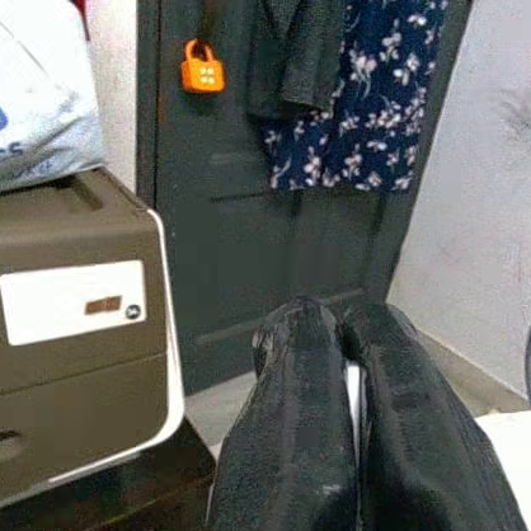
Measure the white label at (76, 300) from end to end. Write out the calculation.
Actual size ≈ 10.1 cm
Endpoints: (4, 311), (143, 291)
Size in pixels = √((143 - 4)² + (311 - 291)²) = 140 px
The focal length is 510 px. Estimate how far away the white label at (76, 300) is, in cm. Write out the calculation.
Distance = focal length × actual size / size in pixels = 510 × 10.1 / 140 = 36.8 cm
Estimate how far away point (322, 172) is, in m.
1.109
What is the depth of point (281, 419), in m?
0.061
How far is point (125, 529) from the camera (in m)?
0.532
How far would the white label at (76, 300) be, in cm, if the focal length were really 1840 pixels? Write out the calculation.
Distance = focal length × actual size / size in pixels = 1840 × 10.1 / 140 = 132.7 cm
